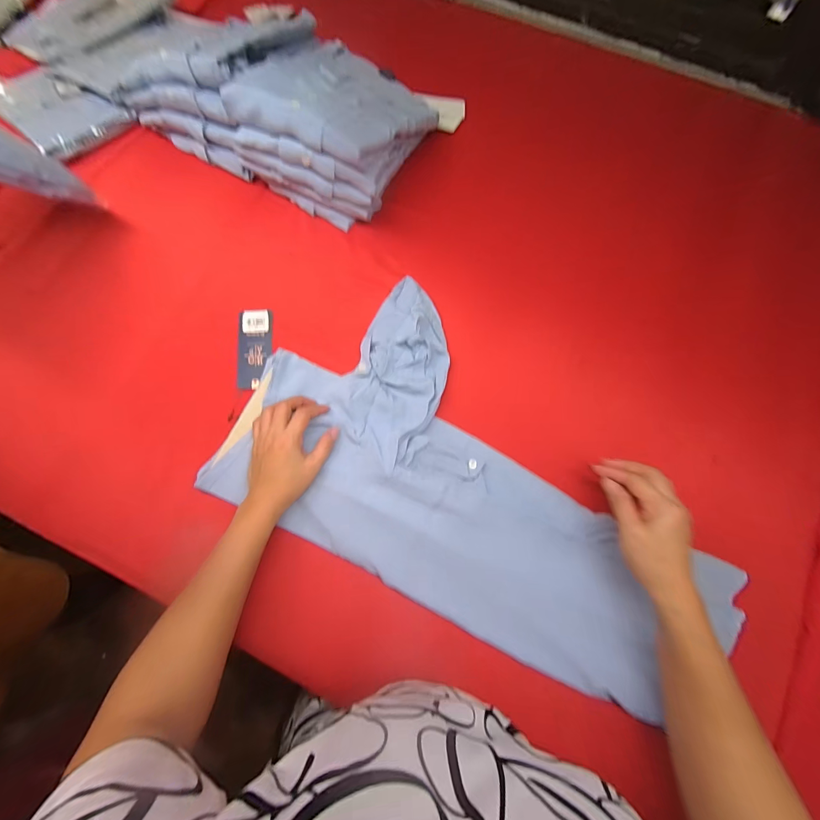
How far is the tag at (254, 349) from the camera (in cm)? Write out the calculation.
Edges: (255, 309), (254, 389)
Real size: about 11.2 cm
Size in pixels = sqrt((255 - 254)^2 + (389 - 309)^2) = 80 px
Focal length: about 350 px
Distance from the camera = focal length * real size / size in pixels = 350 * 11.2 / 80 = 49.0 cm
